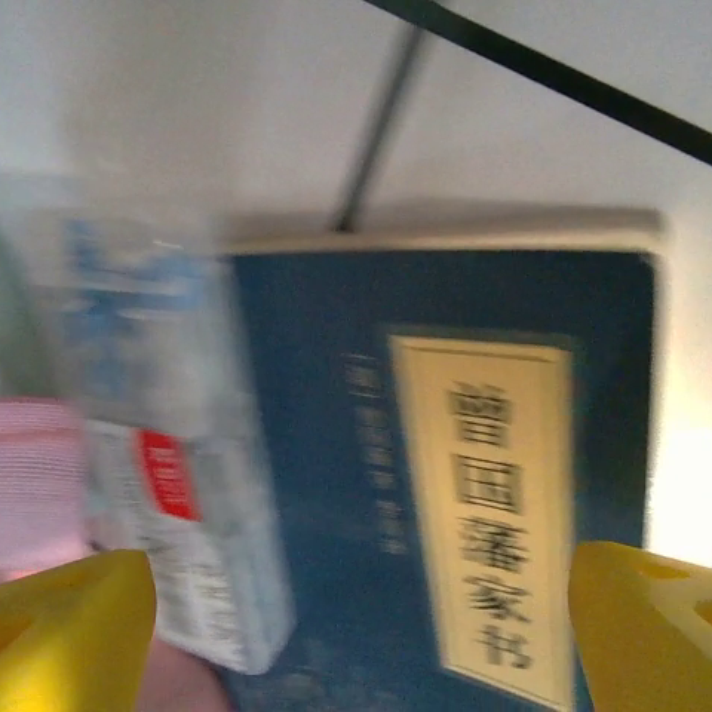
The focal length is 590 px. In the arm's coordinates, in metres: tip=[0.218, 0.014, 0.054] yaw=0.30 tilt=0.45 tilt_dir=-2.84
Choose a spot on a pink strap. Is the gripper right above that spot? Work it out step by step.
Pink strap: pixel (21, 453)
Spot straight below the gripper: (424, 468)
Offset right in the picture ≈ -0.096 m
Offset up in the picture ≈ -0.010 m (measured in the arm's xy plane; from this camera angle, the point appears above the landing spot)
Picture right, in the arm's axes = (cos(yaw), sin(yaw)) = (cos(0.30), sin(0.30)) = (0.955, 0.296)
Picture up, in the arm's axes = (-sin(yaw), cos(yaw)) = (-0.296, 0.955)
Move = offset right · picture right + offset up · picture up = -0.096 · (0.955, 0.296) + (-0.010) · (-0.296, 0.955) = (-0.089, -0.038) m
Goal = tip + move = (0.218, 0.014) + (-0.089, -0.038) = (0.129, -0.024) m
Length of the move = √((-0.089)² + (-0.038)²) = 0.097 m
Lined up (within 0.02 m)? 0.097 ≥ 0.02, so no
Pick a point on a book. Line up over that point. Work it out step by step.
Book: pixel (465, 491)
Spot straight below the gripper: (424, 468)
Offset right in the picture ≈ 0.009 m
Offset up in the picture ≈ -0.003 m
Picture right, in the arm's axes = (cos(yaw), sin(yaw)) = (cos(0.30), sin(0.30)) = (0.955, 0.296)
Picture up, in the arm's axes = (-sin(yaw), cos(yaw)) = (-0.296, 0.955)
Move = offset right · picture right + offset up · picture up = 0.009 · (0.955, 0.296) + (-0.003) · (-0.296, 0.955) = (0.009, 0.000) m
Goal = tip + move = (0.218, 0.014) + (0.009, 0.000) = (0.227, 0.014) m
Length of the move = √(0.009² + 0.000²) = 0.009 m
Already lined up (within 0.02 m)? 0.009 < 0.02, so yes
